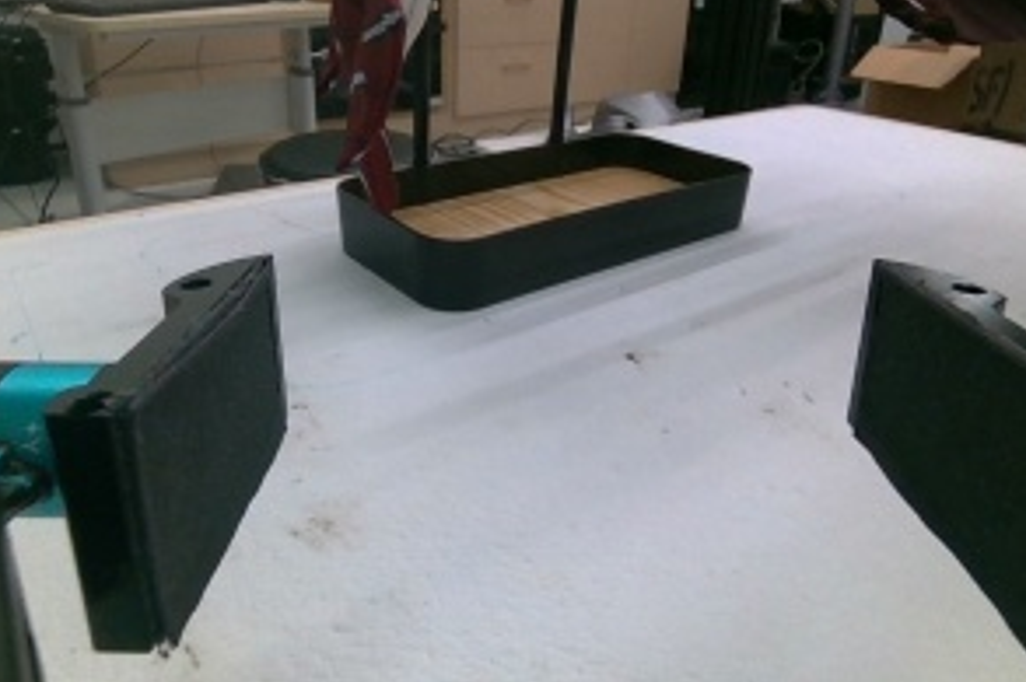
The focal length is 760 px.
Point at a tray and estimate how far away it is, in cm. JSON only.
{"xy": [513, 194], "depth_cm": 39.9}
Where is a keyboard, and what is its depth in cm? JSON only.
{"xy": [64, 5], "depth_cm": 129.8}
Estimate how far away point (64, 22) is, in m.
1.26
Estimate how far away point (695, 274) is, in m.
0.33
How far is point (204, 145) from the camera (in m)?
1.95
